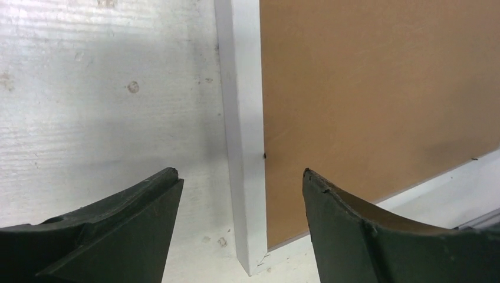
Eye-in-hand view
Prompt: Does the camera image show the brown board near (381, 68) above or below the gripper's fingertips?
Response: above

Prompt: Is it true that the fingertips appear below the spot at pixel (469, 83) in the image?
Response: yes

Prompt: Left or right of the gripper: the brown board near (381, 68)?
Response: right

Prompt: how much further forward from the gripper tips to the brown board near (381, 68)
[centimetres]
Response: approximately 10.5 cm

